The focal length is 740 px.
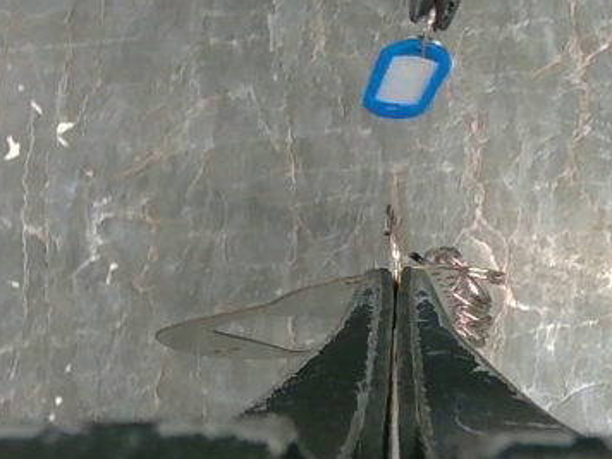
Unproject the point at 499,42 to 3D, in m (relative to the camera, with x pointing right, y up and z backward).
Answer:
(0.096, 0.093, -0.358)

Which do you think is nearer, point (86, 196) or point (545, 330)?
point (545, 330)

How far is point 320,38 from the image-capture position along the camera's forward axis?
366 millimetres

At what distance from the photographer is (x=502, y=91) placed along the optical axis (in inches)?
13.86

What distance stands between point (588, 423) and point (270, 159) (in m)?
0.19

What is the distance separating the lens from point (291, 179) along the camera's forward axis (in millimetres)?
351

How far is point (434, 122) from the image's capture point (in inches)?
13.83

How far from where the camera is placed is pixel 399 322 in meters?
0.12

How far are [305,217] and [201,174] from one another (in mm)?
52

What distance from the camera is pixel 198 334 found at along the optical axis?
0.34 meters

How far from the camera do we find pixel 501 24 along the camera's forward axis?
14.19 inches

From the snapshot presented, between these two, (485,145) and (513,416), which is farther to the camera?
(485,145)

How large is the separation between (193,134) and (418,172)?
0.354ft

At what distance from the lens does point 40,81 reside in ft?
1.22

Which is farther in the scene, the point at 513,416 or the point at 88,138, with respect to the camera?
the point at 88,138

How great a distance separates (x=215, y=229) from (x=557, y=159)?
16.4 cm

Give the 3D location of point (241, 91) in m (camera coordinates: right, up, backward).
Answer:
(-0.030, 0.066, -0.363)

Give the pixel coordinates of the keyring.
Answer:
(394, 239)
